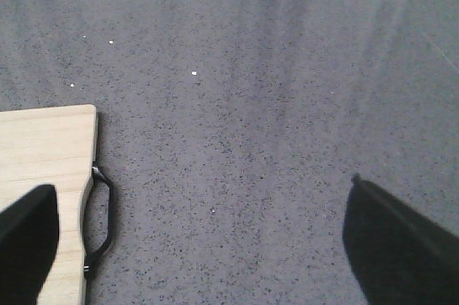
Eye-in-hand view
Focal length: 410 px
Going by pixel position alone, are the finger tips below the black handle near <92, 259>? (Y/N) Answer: N.
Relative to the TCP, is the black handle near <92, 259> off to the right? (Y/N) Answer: N
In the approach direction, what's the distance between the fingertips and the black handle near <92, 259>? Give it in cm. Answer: Around 17.0 centimeters forward.
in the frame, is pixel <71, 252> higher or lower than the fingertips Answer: In the frame, pixel <71, 252> appears lower than the fingertips.
